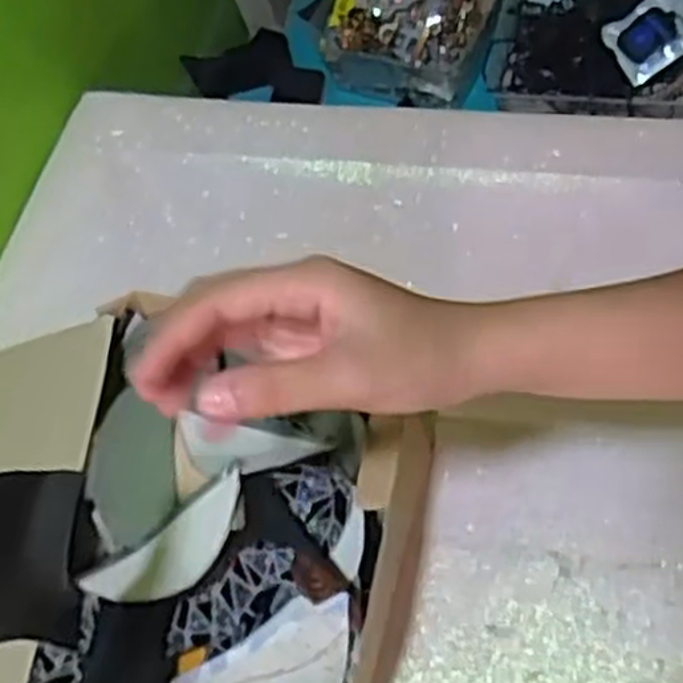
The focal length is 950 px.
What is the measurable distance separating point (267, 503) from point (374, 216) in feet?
0.827

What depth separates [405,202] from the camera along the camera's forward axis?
2.239ft

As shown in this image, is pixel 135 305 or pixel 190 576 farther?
pixel 135 305

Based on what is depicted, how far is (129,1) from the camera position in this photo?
890 millimetres

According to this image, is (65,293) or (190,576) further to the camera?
(65,293)

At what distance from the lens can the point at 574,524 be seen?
0.557m

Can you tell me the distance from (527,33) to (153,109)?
33.4cm

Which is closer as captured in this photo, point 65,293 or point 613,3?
point 65,293

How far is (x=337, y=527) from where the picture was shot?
0.505m

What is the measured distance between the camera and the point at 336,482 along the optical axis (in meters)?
0.518

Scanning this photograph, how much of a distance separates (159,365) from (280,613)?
0.192 m

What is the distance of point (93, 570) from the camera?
0.537 m

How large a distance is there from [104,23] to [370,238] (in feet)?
1.226

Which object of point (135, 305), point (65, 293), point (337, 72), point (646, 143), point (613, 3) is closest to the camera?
point (135, 305)

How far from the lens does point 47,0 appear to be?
80.9cm

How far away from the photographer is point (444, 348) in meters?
0.358

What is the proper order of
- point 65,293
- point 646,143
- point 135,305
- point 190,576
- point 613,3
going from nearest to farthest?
point 190,576 → point 135,305 → point 646,143 → point 65,293 → point 613,3

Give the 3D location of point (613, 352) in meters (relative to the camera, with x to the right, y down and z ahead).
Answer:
(0.109, 0.004, 0.370)

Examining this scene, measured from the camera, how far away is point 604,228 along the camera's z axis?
644 mm

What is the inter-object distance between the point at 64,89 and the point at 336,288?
1.775ft

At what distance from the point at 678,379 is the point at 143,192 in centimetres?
46.6

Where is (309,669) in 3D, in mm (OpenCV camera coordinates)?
(-13, 155, 480)

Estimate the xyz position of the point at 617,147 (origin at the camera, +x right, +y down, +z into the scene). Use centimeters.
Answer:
(19.6, -13.8, 64.7)
